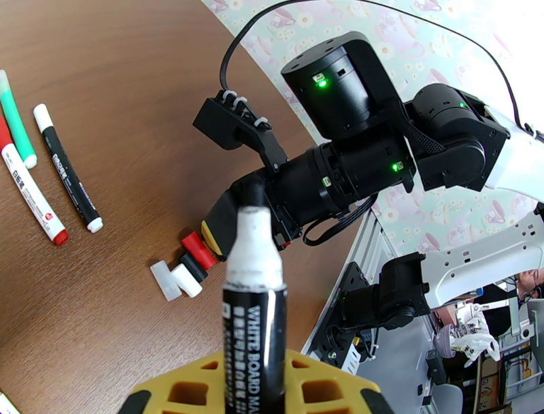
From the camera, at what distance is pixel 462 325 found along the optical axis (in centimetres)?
67.7

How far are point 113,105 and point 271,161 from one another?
7.86 inches

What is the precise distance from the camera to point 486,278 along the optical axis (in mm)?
257

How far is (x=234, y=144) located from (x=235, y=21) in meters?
0.549

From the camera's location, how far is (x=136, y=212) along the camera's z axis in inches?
10.18

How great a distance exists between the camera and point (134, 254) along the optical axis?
9.54 inches

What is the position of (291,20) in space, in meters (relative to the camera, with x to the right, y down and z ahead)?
(0.077, -0.453, 0.540)

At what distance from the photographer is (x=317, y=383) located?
0.228 ft

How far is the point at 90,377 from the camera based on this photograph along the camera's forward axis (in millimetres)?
169

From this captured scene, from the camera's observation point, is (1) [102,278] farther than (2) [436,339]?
No

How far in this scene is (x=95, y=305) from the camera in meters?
0.199

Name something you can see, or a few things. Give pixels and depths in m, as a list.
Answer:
- black whiteboard pen (253, 300): 0.056 m

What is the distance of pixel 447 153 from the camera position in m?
0.162

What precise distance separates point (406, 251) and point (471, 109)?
563 mm

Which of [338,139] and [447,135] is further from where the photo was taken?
[338,139]

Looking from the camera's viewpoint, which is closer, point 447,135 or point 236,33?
point 447,135

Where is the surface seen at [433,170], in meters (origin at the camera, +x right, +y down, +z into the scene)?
(0.126, -0.033, 0.174)

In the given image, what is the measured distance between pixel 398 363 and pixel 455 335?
38.0cm
